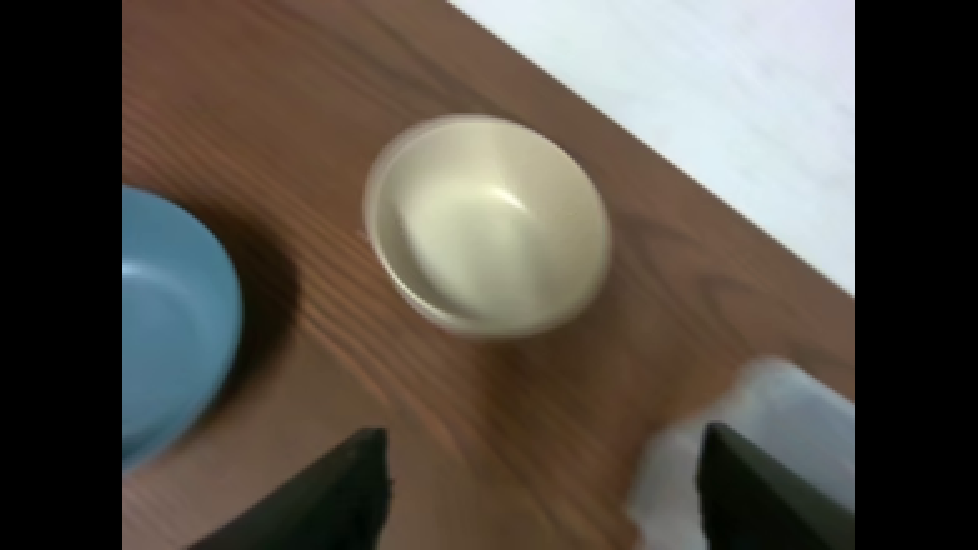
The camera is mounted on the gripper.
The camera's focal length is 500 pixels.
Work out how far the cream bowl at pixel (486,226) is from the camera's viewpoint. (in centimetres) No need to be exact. About 42 centimetres
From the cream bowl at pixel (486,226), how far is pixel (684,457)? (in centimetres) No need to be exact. About 24 centimetres
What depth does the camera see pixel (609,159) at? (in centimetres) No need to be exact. About 48 centimetres
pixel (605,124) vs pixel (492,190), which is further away Pixel (605,124)
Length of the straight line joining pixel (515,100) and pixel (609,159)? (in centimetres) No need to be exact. About 11 centimetres
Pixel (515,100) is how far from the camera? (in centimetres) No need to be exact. About 49 centimetres
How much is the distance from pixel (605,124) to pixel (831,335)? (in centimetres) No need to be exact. About 30 centimetres
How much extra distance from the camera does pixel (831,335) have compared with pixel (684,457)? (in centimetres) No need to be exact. About 8 centimetres
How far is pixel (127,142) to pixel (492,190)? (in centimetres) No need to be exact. About 27 centimetres
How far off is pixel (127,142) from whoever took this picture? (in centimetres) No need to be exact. About 38 centimetres
